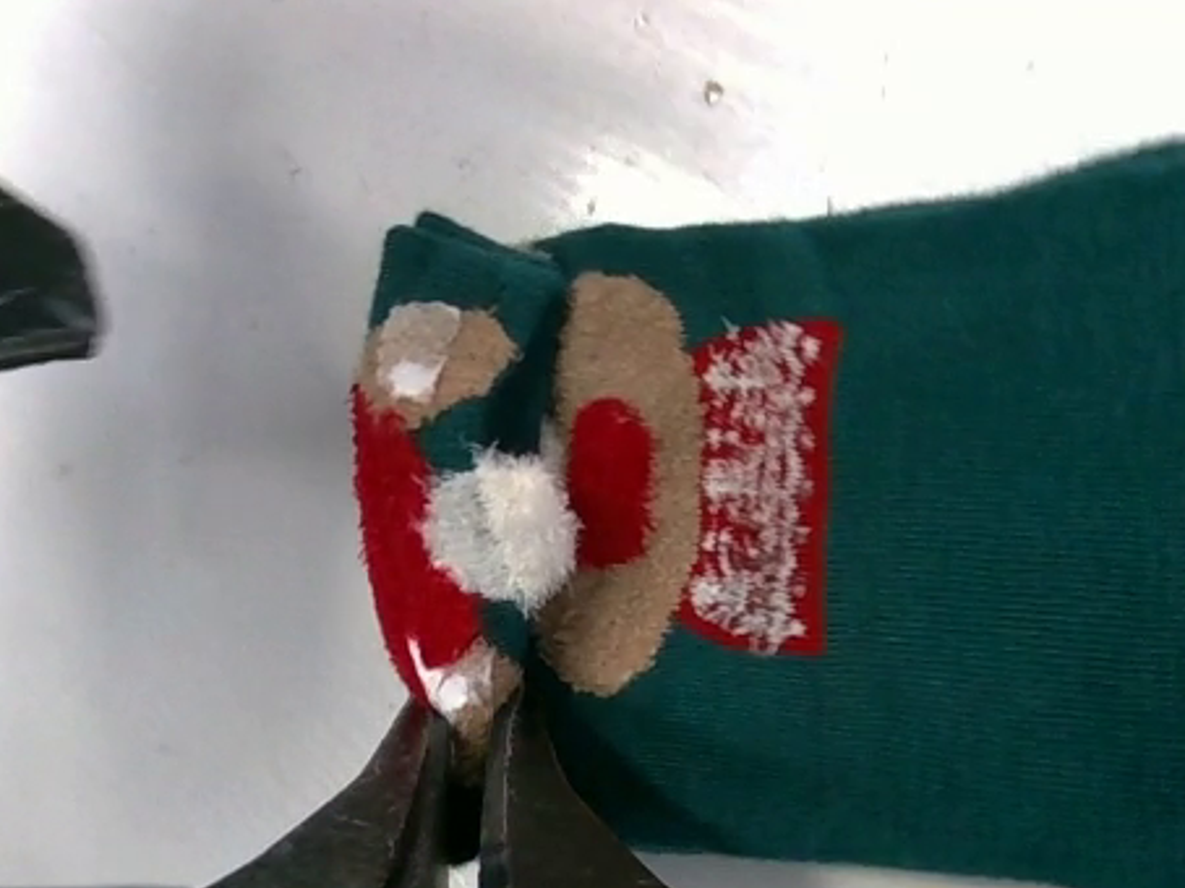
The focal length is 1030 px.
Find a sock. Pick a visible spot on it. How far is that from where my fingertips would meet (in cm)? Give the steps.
Where the fingertips would meet: pixel (477, 715), depth ≈ 14.9 cm
Sock: pixel (948, 487), depth ≈ 12.0 cm
Forward = object depth − fingertip depth = 12.0 − 14.9 = -2.9 cm
Right of the fingertips ≈ 5.6 cm
Down from the fingertips ≈ -3.0 cm
Straight-line distance = √(forward² + right² + down²) = √((-2.9)² + 5.6² + (-3.0)²) = 7.0 cm
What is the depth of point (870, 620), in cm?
12.3
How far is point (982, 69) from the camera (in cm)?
12.8
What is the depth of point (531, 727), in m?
0.125
